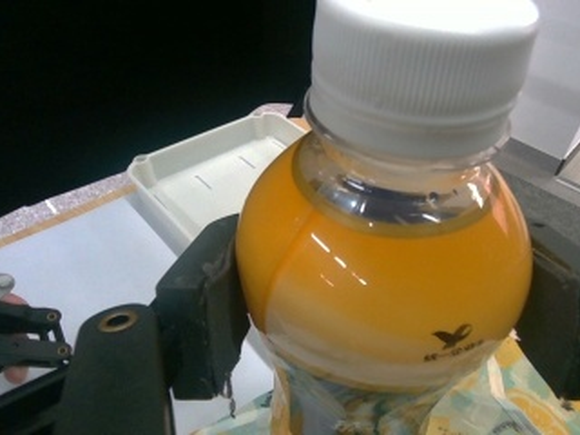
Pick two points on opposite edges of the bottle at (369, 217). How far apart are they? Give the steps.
Actual size ≈ 5.6 cm
Edges: (241, 217), (522, 217)
Apparent size = 522 - 241 = 281 px
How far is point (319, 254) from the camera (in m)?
0.066
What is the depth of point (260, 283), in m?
0.073
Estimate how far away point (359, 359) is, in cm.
6.6
